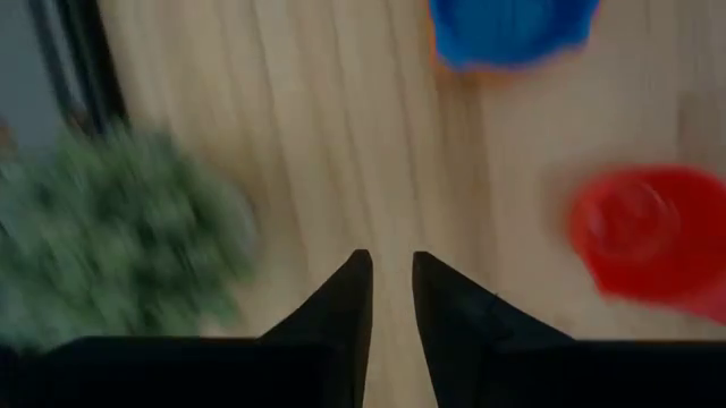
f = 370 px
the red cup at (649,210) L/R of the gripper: Right
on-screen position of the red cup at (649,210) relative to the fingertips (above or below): Above
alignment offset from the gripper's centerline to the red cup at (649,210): Right by 16.1cm and down by 2.1cm
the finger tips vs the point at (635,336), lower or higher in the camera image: Higher
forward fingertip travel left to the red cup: 11.0cm
